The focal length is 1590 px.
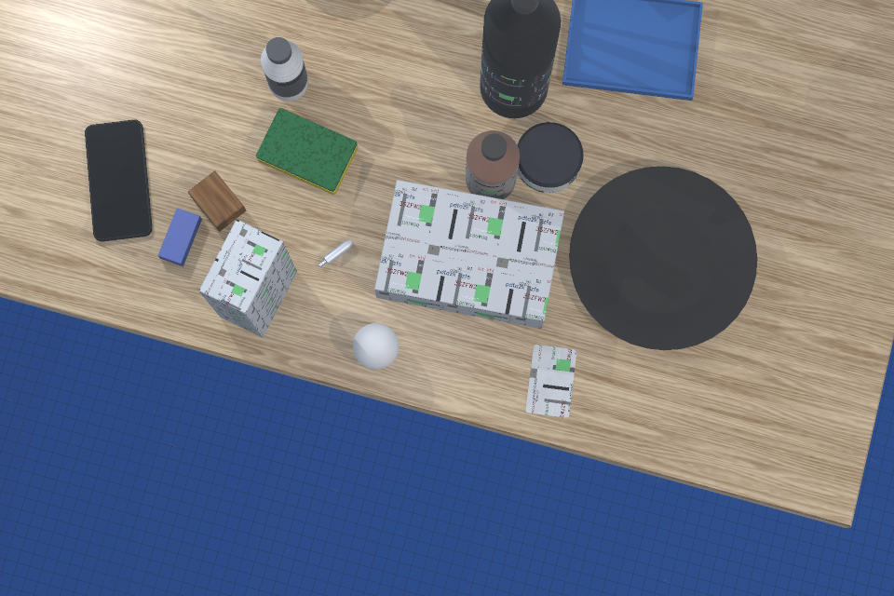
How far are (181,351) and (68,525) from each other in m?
0.334

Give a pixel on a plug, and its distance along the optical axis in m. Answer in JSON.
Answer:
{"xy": [336, 252], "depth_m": 1.987}

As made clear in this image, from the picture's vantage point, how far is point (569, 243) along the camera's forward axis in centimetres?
200.1

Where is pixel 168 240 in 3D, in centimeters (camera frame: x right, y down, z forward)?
(-34.8, -7.1, 198.3)

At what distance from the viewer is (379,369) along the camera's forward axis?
1972mm

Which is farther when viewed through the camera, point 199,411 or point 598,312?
point 199,411

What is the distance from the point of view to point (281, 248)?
1833 mm

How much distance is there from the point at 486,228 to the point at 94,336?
0.942 meters

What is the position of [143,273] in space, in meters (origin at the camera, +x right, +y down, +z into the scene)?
(-0.381, -0.031, 1.994)

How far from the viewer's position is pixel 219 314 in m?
1.955

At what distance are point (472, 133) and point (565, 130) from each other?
0.399 feet

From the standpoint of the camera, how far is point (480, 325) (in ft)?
6.502

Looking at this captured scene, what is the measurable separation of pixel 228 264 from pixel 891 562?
4.278 ft

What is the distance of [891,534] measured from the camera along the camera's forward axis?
101.08 inches

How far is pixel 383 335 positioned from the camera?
1925mm

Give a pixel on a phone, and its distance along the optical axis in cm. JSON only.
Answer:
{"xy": [118, 181], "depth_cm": 200.8}

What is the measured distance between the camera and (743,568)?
2.557 m

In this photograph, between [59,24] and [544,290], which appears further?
[59,24]

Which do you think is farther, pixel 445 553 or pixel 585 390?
pixel 445 553
